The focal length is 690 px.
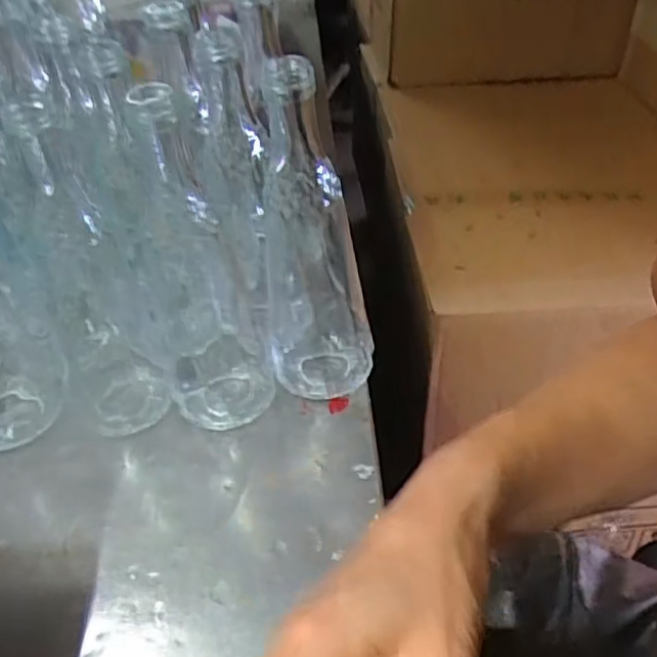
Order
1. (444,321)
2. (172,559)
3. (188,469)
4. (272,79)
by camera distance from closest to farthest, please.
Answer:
(272,79) → (172,559) → (188,469) → (444,321)

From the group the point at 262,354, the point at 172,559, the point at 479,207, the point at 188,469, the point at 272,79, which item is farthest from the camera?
the point at 479,207

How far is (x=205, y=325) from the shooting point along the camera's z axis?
46.8 centimetres

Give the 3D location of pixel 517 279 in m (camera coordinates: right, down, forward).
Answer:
(0.183, -0.047, 0.672)

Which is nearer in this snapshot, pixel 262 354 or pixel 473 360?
pixel 262 354

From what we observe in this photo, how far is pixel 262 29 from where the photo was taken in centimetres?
40.6

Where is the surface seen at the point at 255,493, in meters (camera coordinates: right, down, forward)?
(-0.043, 0.098, 0.411)

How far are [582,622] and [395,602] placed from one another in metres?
0.260

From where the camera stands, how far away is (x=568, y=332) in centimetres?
66.7

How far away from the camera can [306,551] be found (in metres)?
0.381

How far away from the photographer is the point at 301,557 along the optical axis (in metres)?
0.379

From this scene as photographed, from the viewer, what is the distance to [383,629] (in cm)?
22.3

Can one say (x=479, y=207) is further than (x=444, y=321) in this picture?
Yes

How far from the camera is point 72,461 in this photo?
0.441m

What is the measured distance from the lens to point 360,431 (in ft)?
1.452

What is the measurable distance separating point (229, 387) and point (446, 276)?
28.6 cm

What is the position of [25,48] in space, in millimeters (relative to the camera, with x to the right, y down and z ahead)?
(-200, -185, 457)

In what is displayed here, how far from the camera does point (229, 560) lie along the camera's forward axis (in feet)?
1.241

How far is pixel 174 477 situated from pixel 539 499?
228 millimetres

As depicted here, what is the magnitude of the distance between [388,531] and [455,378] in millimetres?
452

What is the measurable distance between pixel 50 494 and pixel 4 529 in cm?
3.2

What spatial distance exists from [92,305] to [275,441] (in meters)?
0.164

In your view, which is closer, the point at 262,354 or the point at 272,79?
the point at 272,79
